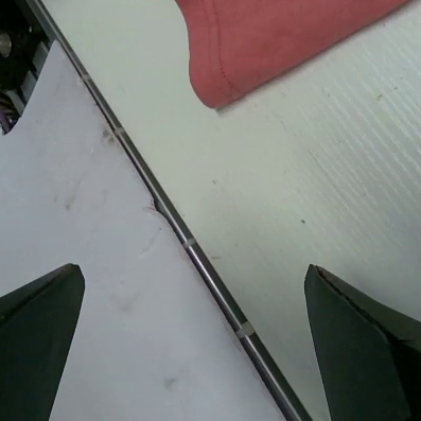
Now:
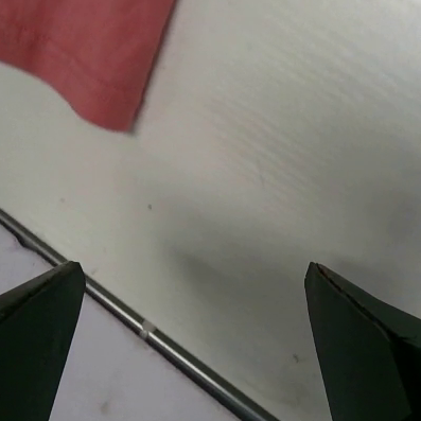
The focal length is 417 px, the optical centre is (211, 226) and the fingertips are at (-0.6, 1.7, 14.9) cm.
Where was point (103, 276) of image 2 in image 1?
[224, 265]
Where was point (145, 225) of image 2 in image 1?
[289, 236]
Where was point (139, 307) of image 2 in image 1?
[246, 307]
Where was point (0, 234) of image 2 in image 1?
[139, 190]
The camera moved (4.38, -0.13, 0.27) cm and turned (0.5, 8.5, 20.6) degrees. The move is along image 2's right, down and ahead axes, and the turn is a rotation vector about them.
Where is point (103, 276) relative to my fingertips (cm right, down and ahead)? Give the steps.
Match in image 1: (224, 265)
Lens distortion: small
Corrected for the turn = (224, 265) rotated by (-0.5, -8.5, -20.6) degrees = (177, 273)
Parallax in x = 177 - 103 = 74 px
Pixels from centre = 177 - 211 = -34 px
Depth = (focal length * move right - pixels from centre * move ahead) / parallax = (417 * 4.38 - (-34) * 0.27) / 74 = (1826.46 - (-9.18)) / 74 = 1835.64 / 74 = 24.8 cm
Right of the camera = (x - centre x) * depth / focal length = (103 - 211) * 24.8 / 417 = -6.4 cm
Down from the camera = (y - centre y) * depth / focal length = (276 - 226) * 24.8 / 417 = 3.0 cm
From the fingertips = (right, down, depth) - fingertips = (-6.4, 3.0, 24.8) - (-0.6, 1.7, 14.9) = (-5.8, 1.3, 9.9) cm
Between the fingers? no
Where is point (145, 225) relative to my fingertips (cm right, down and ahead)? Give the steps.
Match in image 1: (289, 236)
Lens distortion: small
Corrected for the turn = (289, 236) rotated by (-0.5, -8.5, -20.6) degrees = (227, 223)
Parallax in x = 227 - 145 = 82 px
Pixels from centre = 227 - 211 = 16 px
Depth = (focal length * move right - pixels from centre * move ahead) / parallax = (417 * 4.38 - 16 * 0.27) / 82 = (1826.46 - 4.32) / 82 = 1822.14 / 82 = 22.2 cm
Right of the camera = (x - centre x) * depth / focal length = (145 - 211) * 22.2 / 417 = -3.5 cm
Down from the camera = (y - centre y) * depth / focal length = (225 - 226) * 22.2 / 417 = -0.1 cm
From the fingertips = (right, down, depth) - fingertips = (-3.5, -0.1, 22.2) - (-0.6, 1.7, 14.9) = (-2.9, -1.8, 7.3) cm
Between the fingers? no
